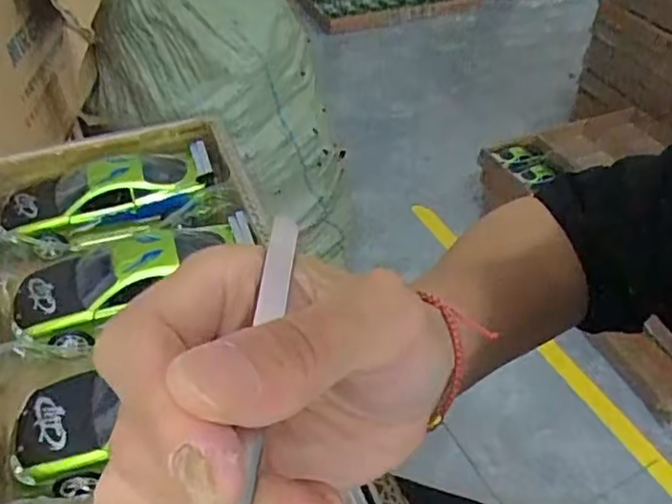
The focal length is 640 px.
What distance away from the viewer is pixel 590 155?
1497 mm

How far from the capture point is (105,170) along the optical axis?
40.0 cm

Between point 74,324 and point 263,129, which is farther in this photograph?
point 263,129

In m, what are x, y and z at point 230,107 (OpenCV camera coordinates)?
(-0.172, -0.235, 1.042)

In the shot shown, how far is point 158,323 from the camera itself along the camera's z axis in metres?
0.141

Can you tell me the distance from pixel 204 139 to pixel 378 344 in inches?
12.63

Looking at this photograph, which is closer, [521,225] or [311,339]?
[311,339]

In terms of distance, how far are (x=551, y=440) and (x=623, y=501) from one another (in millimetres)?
146

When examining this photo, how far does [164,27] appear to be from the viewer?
931 mm

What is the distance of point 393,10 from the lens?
2.388 meters

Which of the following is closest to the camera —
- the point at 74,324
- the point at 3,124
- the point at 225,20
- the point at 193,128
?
the point at 74,324

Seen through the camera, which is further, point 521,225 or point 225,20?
point 225,20

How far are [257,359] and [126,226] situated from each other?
28.1 cm

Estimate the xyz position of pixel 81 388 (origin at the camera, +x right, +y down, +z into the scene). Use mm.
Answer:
(-115, 61, 291)

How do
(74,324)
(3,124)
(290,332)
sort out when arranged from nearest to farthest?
1. (290,332)
2. (74,324)
3. (3,124)

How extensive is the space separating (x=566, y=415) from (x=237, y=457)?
1.131 metres

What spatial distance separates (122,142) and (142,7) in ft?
1.887

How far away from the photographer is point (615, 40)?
4.831 feet

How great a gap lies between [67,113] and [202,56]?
0.806 feet

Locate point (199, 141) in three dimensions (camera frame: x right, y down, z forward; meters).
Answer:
(-0.090, -0.073, 0.425)

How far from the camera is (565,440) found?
1.115 metres

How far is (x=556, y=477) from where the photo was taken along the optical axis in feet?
3.539

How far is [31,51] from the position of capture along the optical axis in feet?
2.498
